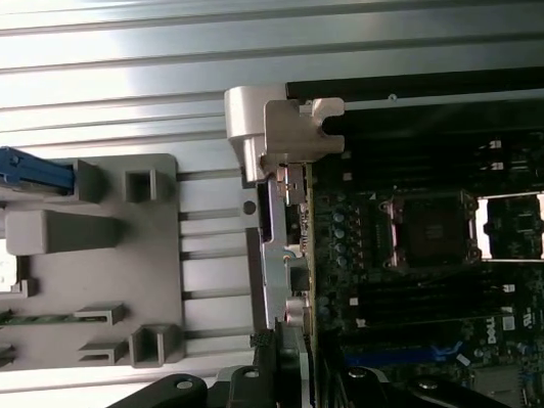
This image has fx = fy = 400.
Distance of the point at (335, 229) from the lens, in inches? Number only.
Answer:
15.1
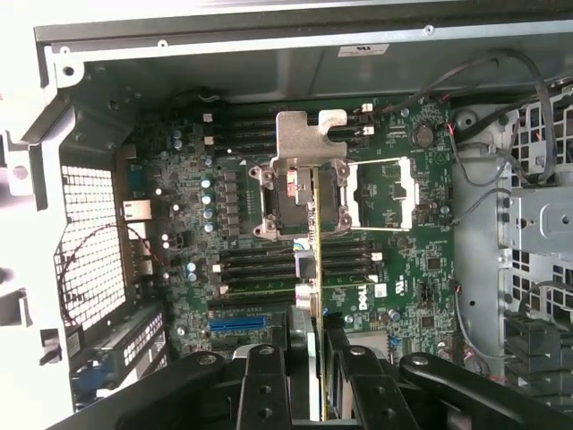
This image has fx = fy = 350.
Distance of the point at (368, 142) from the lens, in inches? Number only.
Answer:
12.8
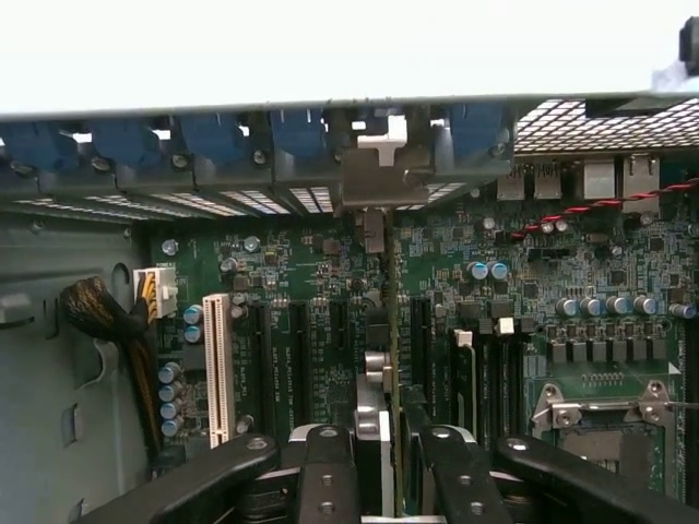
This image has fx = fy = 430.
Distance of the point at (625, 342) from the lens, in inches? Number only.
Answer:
8.4
